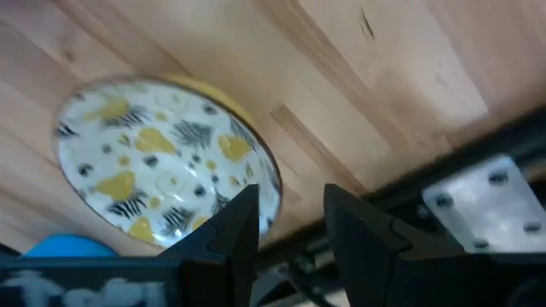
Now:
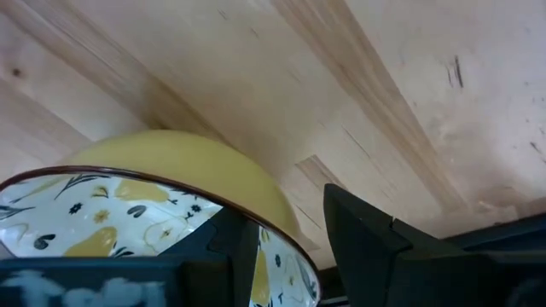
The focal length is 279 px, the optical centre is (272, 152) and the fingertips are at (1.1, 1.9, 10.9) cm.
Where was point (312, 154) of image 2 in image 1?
[281, 104]
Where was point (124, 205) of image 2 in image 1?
[141, 155]
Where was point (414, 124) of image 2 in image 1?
[347, 68]
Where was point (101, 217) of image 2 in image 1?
[124, 162]
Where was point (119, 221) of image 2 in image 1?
[137, 168]
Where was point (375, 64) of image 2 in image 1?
[308, 21]
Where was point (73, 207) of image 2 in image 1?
[105, 148]
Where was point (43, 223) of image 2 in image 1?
[87, 153]
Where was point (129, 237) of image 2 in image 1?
[144, 182]
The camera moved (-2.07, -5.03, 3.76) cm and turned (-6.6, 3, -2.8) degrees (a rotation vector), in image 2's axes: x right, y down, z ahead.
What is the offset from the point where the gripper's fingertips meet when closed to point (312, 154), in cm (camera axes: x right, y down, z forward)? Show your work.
Same point in image 1: (281, 104)
Lens distortion: small
Corrected for the turn = (281, 104) rotated by (6.6, -3, 2.8) degrees = (270, 70)
Shift in y = 70 - 154 = -84 px
Pixels from centre = 70 - 152 = -82 px
Depth = (focal length * move down - pixels from centre * move ahead) / shift = (279 * (-5.03) - (-82) * 3.76) / (-84) = (-1403.37 - (-308.32)) / (-84) = -1095.05 / (-84) = 13.0 cm
Right of the camera = (x - centre x) * depth / focal length = (312 - 272) * 13.0 / 279 = 1.9 cm
Down from the camera = (y - centre y) * depth / focal length = (154 - 152) * 13.0 / 279 = 0.1 cm
Offset = (right, down, depth) - fingertips = (1.9, 0.1, 13.0) - (1.1, 1.9, 10.9) = (0.8, -1.8, 2.1) cm
Between the fingers? no
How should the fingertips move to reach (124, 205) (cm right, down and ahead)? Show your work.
Same point in image 1: (141, 155)
Lens distortion: small
Corrected for the turn = (141, 155) rotated by (6.6, -3, 2.8) degrees = (123, 115)
Shift in y = 115 - 205 = -90 px
Pixels from centre = 115 - 152 = -37 px
Depth = (focal length * move down - pixels from centre * move ahead) / shift = (279 * (-5.03) - (-37) * 3.76) / (-90) = (-1403.37 - (-139.12)) / (-90) = -1264.25 / (-90) = 14.0 cm
Right of the camera = (x - centre x) * depth / focal length = (124 - 272) * 14.0 / 279 = -7.4 cm
Down from the camera = (y - centre y) * depth / focal length = (205 - 152) * 14.0 / 279 = 2.7 cm
Offset = (right, down, depth) - fingertips = (-7.4, 2.7, 14.0) - (1.1, 1.9, 10.9) = (-8.5, 0.8, 3.1) cm
Between the fingers? no
